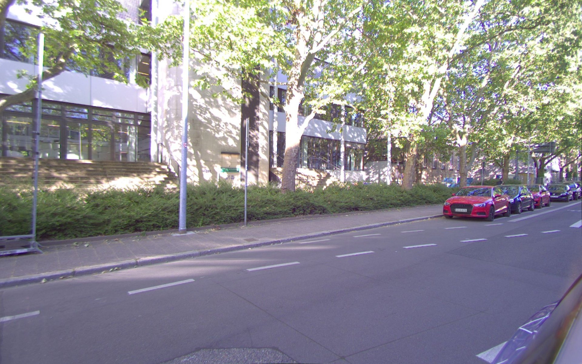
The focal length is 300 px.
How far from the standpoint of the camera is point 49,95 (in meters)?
16.4

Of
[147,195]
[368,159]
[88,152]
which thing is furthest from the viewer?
[368,159]

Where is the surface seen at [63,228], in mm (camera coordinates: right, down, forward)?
(-5072, 1085, 6839)

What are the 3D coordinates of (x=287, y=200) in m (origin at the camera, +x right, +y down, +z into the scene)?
(0.00, 0.78, 10.83)

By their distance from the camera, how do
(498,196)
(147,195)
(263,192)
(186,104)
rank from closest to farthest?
(186,104)
(147,195)
(263,192)
(498,196)

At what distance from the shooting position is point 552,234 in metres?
8.53

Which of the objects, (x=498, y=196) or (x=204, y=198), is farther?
(x=498, y=196)

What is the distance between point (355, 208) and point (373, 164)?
32.8 meters

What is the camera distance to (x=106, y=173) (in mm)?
13538

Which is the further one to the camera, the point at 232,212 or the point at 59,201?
the point at 232,212

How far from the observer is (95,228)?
7.07 meters

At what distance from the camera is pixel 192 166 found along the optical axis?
54.6ft

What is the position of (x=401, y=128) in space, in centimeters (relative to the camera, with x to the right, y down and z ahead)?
(639, -269, 1687)

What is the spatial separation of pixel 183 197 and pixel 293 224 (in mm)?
3440

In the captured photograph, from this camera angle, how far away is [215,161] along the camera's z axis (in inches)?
689

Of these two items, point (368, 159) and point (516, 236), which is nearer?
point (516, 236)

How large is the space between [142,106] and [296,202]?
45.8 feet

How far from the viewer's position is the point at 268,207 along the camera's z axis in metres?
10.2

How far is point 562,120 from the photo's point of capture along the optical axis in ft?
88.7

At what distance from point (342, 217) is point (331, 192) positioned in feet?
6.75

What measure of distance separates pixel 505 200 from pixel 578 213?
473 centimetres

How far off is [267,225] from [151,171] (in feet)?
28.1

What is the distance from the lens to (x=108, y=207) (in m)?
7.63
